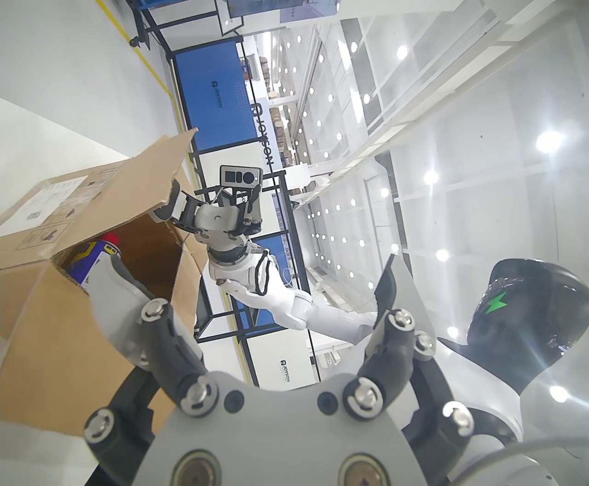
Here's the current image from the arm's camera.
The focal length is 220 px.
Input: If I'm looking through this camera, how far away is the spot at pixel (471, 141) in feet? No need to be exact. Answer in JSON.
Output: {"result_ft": 12}
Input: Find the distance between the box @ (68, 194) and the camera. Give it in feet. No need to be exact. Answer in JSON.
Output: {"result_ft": 1}
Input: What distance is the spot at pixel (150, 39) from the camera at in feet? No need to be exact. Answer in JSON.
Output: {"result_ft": 8}
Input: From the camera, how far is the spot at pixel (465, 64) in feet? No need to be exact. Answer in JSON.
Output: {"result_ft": 11}
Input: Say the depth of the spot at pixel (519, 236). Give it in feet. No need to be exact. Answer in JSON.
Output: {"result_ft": 11}
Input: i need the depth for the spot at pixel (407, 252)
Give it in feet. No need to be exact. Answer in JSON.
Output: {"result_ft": 17}
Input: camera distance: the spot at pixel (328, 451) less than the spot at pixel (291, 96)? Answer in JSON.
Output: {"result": true}
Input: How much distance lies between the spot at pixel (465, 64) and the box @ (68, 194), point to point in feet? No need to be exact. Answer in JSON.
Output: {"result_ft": 17}
